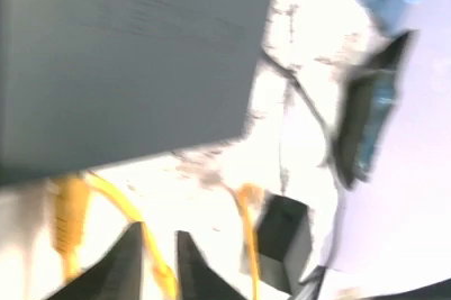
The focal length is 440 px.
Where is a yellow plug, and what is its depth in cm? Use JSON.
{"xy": [71, 200], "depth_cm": 15.0}
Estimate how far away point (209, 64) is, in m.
0.182
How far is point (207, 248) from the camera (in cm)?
31.3
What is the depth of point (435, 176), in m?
0.680
